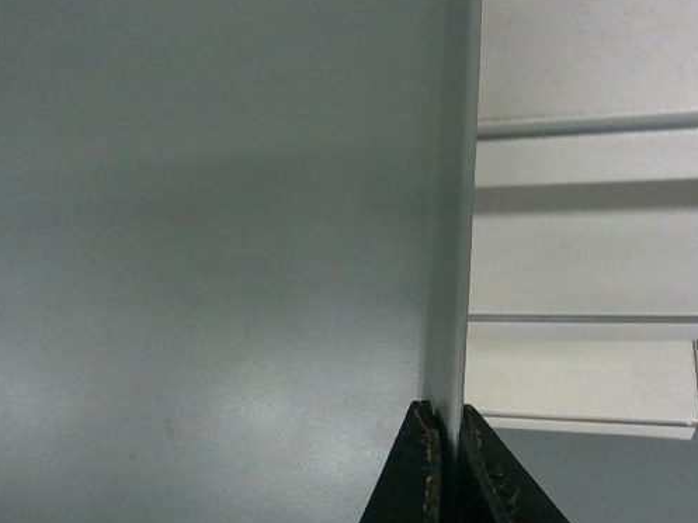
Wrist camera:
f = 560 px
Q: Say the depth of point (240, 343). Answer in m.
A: 0.119
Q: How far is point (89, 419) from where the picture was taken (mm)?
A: 125
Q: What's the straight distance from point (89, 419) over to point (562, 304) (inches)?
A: 18.0
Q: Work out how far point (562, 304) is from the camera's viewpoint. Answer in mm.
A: 506
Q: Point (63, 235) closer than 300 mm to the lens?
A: yes
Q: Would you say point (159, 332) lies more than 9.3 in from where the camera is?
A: no
